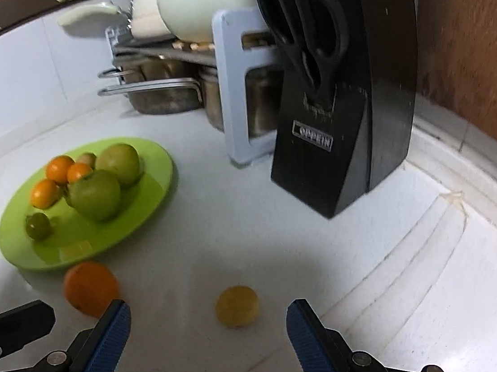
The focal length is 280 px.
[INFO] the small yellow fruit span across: 2.8 cm
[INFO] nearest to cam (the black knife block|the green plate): the black knife block
